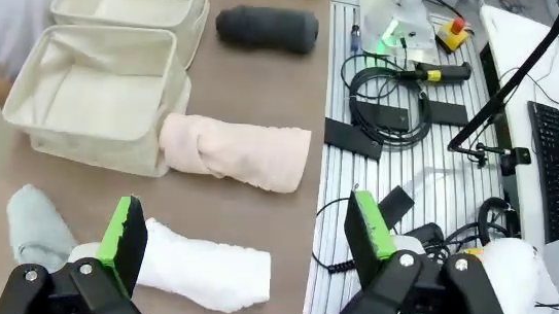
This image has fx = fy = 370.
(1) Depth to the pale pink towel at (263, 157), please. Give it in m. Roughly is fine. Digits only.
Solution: 0.57
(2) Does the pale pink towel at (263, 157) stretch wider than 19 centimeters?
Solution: no
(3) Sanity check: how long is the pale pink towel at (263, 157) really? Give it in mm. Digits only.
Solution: 236
